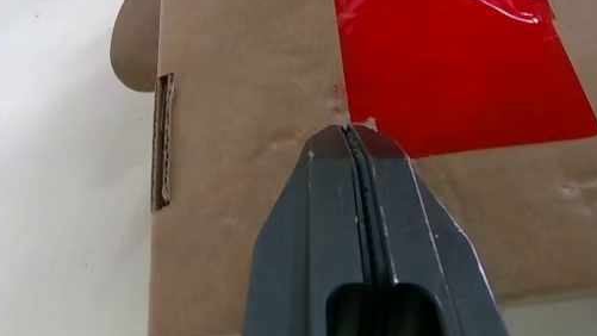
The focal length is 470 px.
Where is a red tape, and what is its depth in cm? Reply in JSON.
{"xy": [458, 30], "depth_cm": 10.8}
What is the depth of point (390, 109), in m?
0.104
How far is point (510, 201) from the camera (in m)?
0.092
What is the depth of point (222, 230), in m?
0.099
